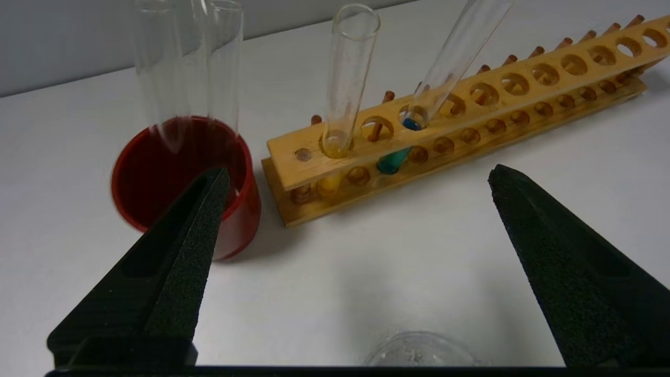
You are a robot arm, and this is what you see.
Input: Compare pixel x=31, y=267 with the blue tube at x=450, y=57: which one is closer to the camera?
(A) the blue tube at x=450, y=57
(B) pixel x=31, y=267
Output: A
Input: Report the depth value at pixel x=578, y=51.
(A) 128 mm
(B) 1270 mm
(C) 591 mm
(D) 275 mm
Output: D
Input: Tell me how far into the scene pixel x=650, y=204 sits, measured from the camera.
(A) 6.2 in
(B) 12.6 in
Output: B
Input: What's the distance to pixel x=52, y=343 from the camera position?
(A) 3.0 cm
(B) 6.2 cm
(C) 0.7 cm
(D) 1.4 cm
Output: B
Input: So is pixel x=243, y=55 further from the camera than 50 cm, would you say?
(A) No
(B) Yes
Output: A
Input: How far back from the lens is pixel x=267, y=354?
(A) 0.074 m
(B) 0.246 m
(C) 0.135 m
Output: B
